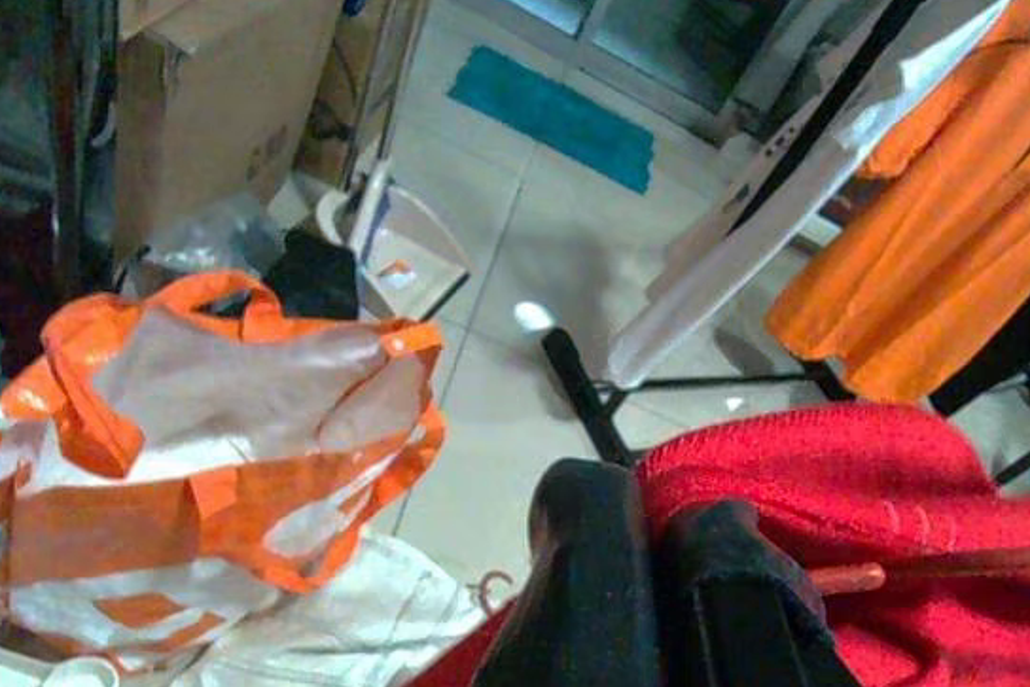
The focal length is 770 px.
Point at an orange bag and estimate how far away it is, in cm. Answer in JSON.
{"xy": [220, 447], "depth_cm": 85.1}
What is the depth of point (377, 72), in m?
1.12
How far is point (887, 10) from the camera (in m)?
0.79
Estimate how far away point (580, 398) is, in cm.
120.8
